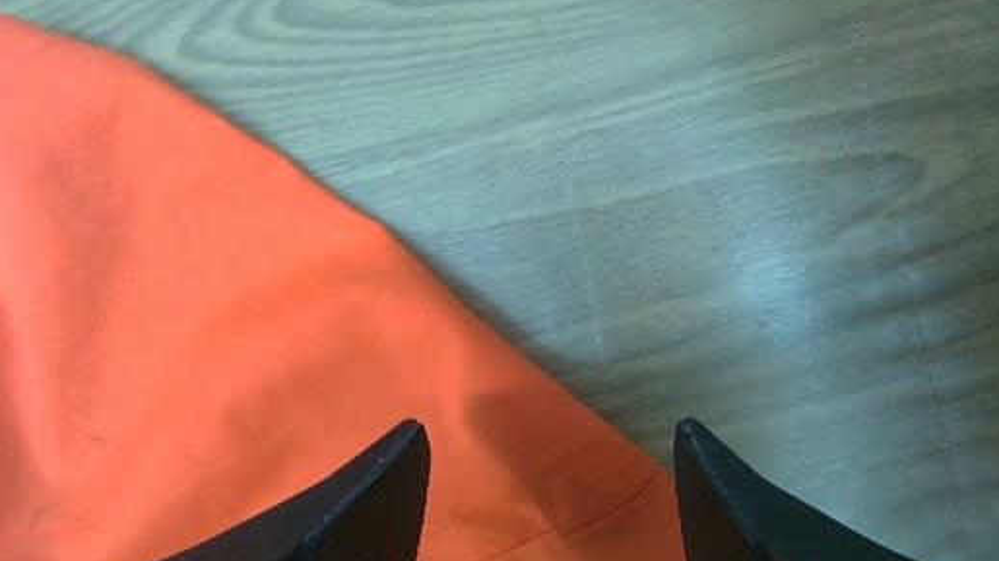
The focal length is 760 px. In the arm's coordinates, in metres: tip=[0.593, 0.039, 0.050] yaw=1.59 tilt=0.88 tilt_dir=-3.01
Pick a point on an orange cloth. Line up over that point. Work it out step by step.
Orange cloth: pixel (144, 294)
Going straight down, the gripper lands at: (565, 423)
Gap right in the image ≈ -0.109 m
Gap up in the image ≈ 0.032 m
Image right, in the arm's axes = (cos(yaw), sin(yaw)) = (cos(1.59), sin(1.59)) = (-0.019, 1.000)
Image up, in the arm's axes = (-sin(yaw), cos(yaw)) = (-1.000, -0.019)
Move = gap right × image right + gap up × image up = -0.109 × (-0.019, 1.000) + 0.032 × (-1.000, -0.019) = (-0.030, -0.110) m
Target = tip + move = (0.593, 0.039) + (-0.030, -0.110) = (0.563, -0.071) m
Length of the move = √((-0.030)² + (-0.110)²) = 0.114 m
Already lined up (within 0.02 m)? 0.114 ≥ 0.02, so no
